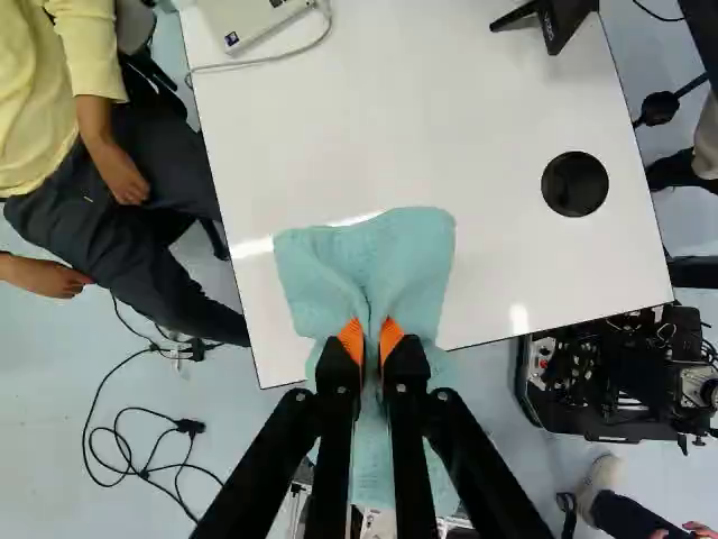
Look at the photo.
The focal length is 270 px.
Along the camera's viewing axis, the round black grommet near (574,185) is 358 millimetres out.
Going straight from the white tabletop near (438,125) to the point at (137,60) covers 771 millimetres.
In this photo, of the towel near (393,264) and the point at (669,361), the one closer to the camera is the towel near (393,264).
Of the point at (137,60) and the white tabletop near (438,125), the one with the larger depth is the point at (137,60).
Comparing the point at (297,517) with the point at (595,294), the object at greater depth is the point at (297,517).
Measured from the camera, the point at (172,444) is 1267 millimetres away.
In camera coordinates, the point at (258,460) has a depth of 95 millimetres.
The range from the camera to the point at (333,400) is 121 millimetres.
